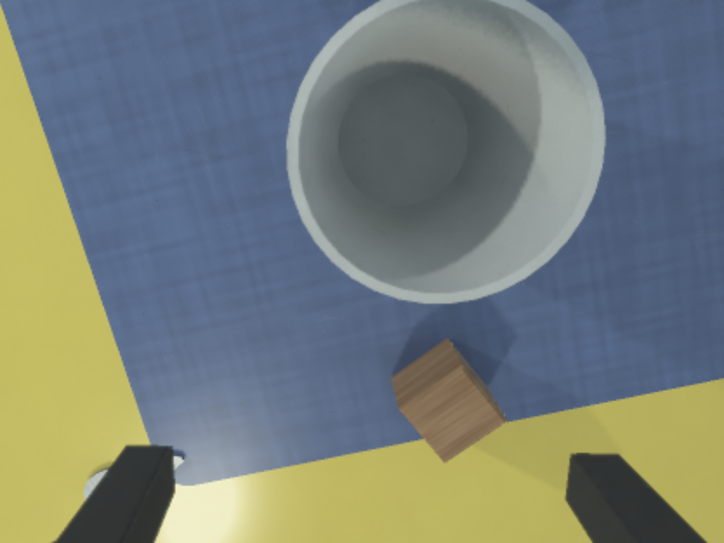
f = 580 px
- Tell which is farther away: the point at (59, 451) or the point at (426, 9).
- The point at (59, 451).
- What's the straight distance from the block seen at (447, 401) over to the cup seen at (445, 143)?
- 102 mm.
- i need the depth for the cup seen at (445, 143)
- 232 mm.
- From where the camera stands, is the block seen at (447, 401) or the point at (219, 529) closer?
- The block seen at (447, 401).
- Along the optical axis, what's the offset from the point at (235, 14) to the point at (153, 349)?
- 33 mm.
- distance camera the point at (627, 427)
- 275 mm.
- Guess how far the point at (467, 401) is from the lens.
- 232 mm.
